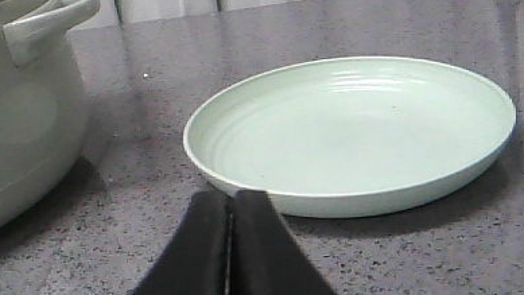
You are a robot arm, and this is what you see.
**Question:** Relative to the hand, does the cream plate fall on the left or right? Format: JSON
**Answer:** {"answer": "right"}

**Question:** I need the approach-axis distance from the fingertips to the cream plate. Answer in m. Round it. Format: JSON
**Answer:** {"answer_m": 0.28}

